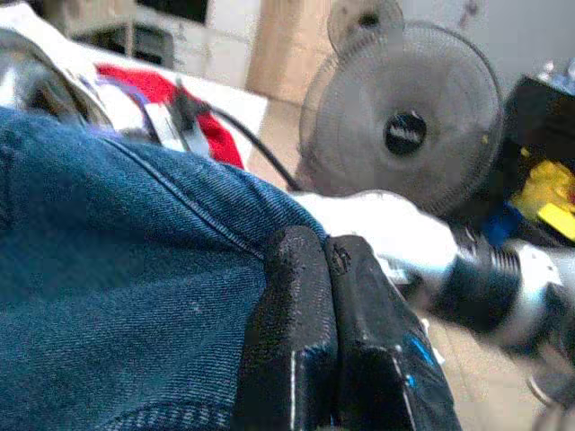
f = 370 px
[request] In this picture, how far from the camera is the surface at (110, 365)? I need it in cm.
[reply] ~9.7 centimeters
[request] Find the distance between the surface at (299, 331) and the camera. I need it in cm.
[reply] ~6.0 centimeters
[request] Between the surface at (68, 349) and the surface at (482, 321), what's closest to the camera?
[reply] The surface at (68, 349)
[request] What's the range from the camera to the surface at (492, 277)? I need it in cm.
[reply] ~20.2 centimeters
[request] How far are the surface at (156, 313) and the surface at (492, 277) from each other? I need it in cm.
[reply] ~18.0 centimeters
